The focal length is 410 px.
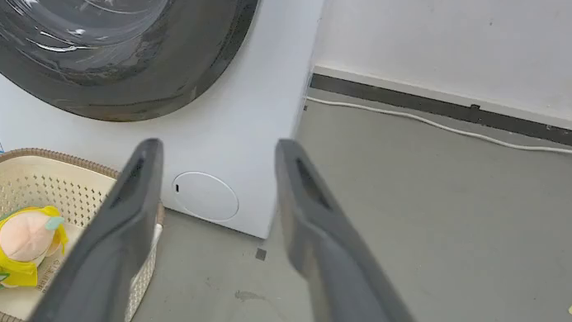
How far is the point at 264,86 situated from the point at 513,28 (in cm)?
69.0

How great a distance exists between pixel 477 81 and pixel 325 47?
35.3 centimetres

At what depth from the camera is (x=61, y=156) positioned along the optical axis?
0.565 meters

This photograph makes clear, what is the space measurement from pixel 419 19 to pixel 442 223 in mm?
444

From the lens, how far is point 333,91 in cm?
109.7

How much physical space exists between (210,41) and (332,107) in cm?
67.2

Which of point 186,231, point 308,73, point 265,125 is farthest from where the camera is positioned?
point 186,231

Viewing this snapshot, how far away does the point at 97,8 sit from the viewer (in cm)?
49.7

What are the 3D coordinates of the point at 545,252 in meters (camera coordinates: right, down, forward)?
(0.455, 0.160, 0.821)

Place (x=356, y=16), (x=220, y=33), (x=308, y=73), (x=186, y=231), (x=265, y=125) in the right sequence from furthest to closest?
(x=356, y=16) > (x=186, y=231) > (x=265, y=125) > (x=308, y=73) > (x=220, y=33)

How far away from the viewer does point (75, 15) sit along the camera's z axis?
507 millimetres

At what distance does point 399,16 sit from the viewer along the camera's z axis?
94.7 cm

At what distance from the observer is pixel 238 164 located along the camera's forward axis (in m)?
0.586

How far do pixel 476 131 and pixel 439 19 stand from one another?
0.963 feet

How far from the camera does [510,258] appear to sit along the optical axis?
2.619 ft

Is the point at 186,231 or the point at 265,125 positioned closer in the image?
the point at 265,125

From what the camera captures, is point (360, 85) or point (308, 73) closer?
point (308, 73)

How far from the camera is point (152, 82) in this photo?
463 millimetres

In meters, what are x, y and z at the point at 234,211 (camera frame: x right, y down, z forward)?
(-0.083, 0.081, 0.658)

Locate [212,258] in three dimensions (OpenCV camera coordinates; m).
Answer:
(-0.123, 0.163, 0.681)

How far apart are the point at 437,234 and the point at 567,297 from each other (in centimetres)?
21.1

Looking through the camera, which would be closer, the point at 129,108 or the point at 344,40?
the point at 129,108

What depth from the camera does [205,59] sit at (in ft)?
1.402
